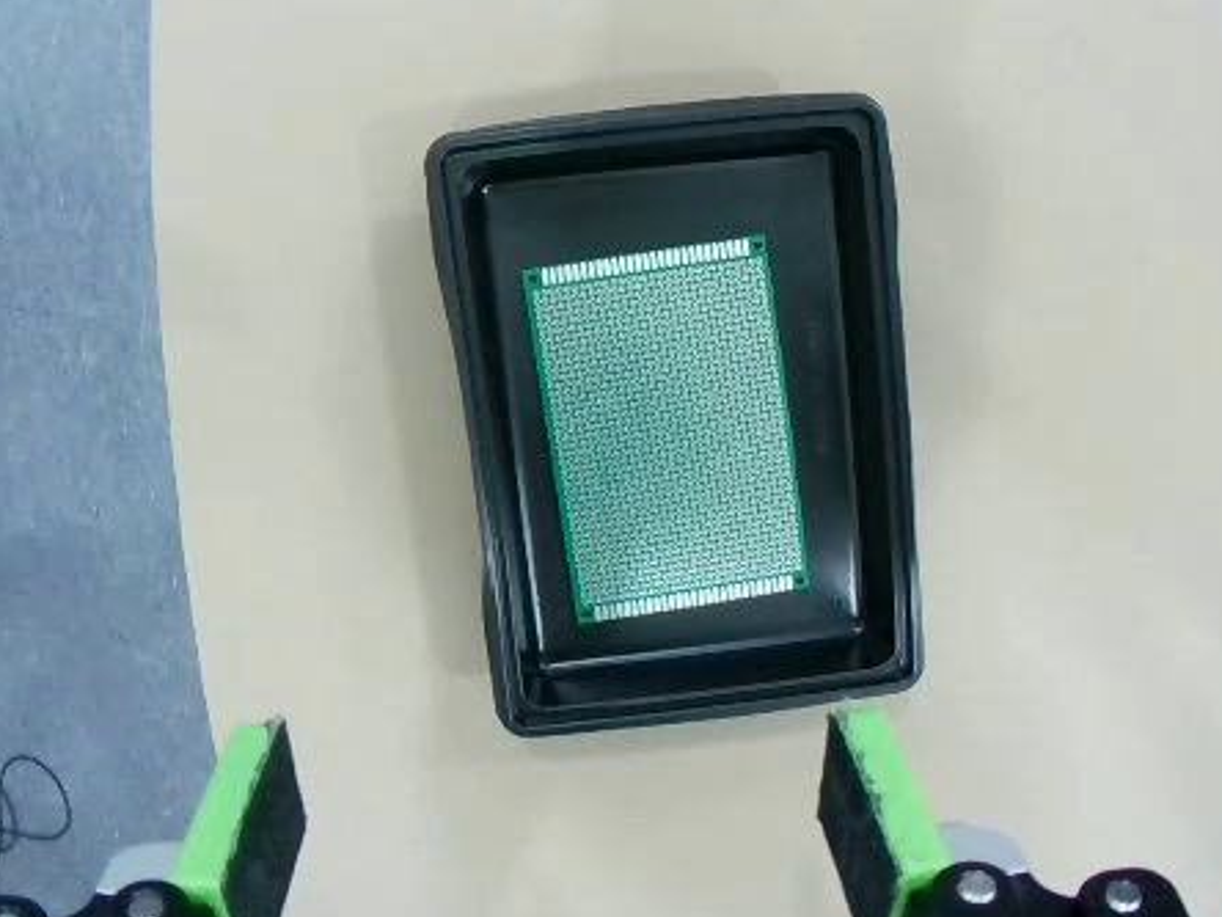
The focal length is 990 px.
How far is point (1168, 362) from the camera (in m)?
0.320
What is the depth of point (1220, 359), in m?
0.319
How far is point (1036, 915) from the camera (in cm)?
9.3
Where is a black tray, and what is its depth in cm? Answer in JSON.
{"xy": [788, 172], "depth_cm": 30.7}
